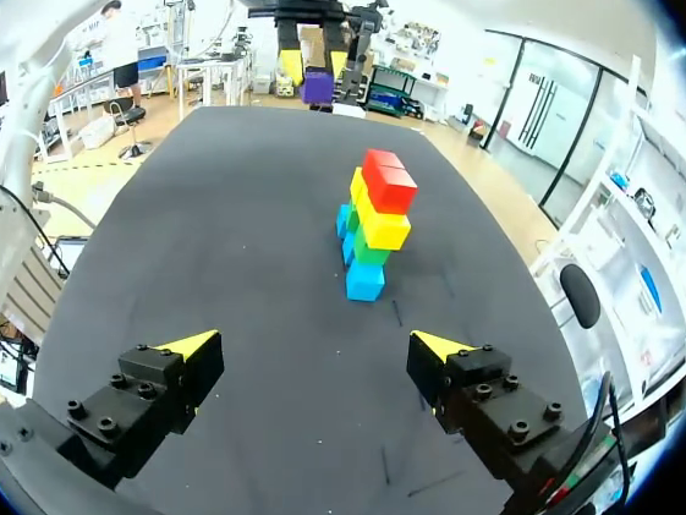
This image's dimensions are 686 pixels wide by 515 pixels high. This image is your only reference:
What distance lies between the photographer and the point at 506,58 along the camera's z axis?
2670mm

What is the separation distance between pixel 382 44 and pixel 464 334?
4480 millimetres

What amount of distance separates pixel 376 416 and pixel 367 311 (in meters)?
0.10

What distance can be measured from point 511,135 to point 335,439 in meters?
4.60

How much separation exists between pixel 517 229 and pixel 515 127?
2.33 meters

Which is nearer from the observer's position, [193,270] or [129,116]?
[193,270]

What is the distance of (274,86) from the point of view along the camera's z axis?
3132 mm

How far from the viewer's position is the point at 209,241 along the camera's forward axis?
264 mm

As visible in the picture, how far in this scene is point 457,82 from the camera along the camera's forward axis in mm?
3608

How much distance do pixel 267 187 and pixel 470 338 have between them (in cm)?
33.1

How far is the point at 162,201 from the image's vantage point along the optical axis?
286mm

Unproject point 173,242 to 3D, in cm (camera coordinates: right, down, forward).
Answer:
(-19.3, -1.5, 24.9)

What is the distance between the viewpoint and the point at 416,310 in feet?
0.88

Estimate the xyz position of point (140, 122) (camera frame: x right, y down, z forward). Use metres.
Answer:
(-2.433, -1.613, 2.081)

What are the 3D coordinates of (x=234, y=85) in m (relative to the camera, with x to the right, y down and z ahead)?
(-1.081, -1.752, 2.028)

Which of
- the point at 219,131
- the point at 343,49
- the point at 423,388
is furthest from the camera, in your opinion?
the point at 219,131

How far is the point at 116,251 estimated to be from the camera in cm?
21.6

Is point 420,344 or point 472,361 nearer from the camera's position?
point 472,361

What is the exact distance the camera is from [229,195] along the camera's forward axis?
324mm

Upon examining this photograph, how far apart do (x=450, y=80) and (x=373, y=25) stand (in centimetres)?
255.6

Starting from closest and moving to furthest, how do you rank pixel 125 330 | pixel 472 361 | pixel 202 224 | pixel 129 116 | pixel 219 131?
1. pixel 472 361
2. pixel 125 330
3. pixel 202 224
4. pixel 219 131
5. pixel 129 116

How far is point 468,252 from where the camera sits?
36.0 centimetres

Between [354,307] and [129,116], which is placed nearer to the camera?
[354,307]
